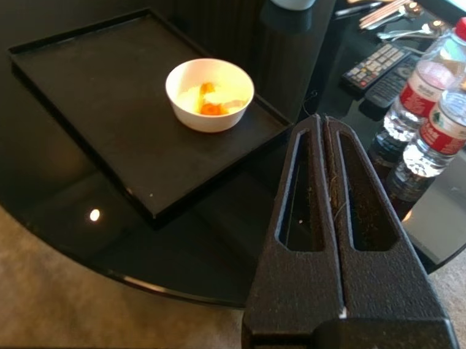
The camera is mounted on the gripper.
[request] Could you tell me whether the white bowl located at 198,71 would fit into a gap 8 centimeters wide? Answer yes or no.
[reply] no
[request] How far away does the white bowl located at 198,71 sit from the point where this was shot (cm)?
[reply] 59.6 centimeters
